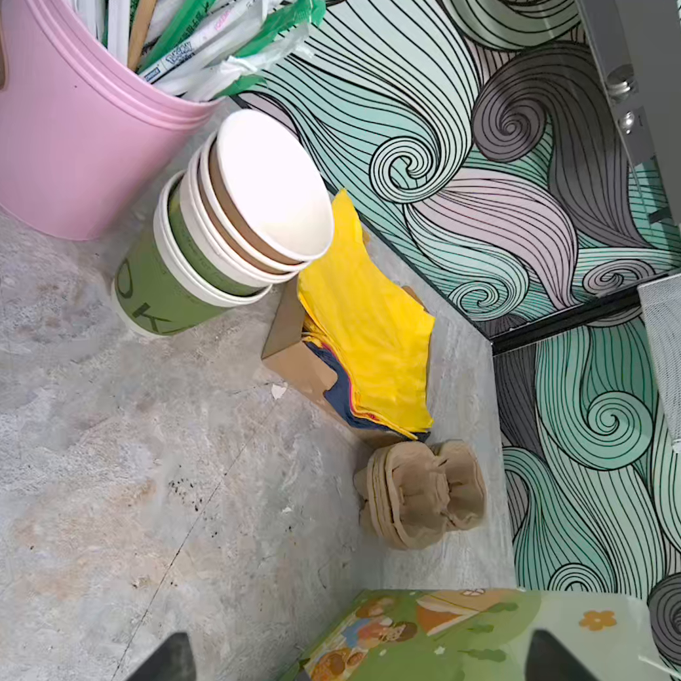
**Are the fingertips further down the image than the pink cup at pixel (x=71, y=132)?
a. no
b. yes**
b. yes

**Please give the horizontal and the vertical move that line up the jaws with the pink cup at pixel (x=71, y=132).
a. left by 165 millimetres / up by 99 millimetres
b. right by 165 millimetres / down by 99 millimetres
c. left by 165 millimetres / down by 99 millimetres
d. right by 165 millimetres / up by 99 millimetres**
a. left by 165 millimetres / up by 99 millimetres

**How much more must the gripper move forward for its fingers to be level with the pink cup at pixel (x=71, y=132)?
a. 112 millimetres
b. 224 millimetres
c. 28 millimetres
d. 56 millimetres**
b. 224 millimetres

